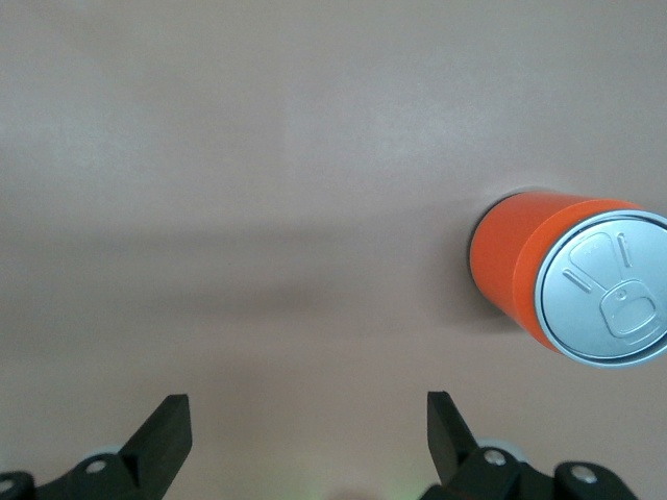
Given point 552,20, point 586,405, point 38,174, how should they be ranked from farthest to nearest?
point 586,405, point 38,174, point 552,20

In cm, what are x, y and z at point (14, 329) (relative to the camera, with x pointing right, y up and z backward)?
(-51.8, -12.6, -64.3)

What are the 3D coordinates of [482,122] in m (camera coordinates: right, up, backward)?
(0.204, 0.181, -0.562)

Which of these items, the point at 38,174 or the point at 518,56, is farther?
the point at 38,174

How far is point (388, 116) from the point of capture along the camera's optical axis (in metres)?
0.564

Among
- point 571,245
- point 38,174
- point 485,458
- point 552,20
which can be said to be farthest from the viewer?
point 38,174

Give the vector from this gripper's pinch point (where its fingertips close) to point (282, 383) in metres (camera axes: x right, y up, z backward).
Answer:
(-0.074, -0.153, -0.482)

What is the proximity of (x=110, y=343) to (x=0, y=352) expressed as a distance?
0.610 ft

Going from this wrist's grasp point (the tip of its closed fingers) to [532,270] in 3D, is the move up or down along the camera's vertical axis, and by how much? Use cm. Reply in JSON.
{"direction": "up", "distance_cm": 4.1}

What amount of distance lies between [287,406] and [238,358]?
0.113m

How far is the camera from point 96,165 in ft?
1.932

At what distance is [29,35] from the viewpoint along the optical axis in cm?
55.8

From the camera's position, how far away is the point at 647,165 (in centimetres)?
56.5

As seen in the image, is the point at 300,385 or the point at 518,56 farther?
the point at 300,385

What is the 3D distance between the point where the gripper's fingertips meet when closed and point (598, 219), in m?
0.360

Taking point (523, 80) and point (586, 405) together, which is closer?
point (523, 80)

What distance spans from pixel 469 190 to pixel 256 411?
482 millimetres

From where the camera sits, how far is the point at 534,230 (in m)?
0.432

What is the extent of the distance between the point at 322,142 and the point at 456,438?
505 millimetres

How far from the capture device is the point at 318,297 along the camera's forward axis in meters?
0.617

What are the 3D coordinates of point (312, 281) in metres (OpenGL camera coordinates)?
(-0.036, -0.046, -0.613)

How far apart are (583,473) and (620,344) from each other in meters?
0.394

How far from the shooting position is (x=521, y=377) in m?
0.632

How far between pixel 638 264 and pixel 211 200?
1.735 ft

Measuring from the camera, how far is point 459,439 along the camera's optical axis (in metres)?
0.117

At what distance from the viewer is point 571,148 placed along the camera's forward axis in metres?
0.564

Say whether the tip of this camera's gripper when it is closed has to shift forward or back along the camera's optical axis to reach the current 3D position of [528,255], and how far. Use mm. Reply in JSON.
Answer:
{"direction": "forward", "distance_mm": 259}
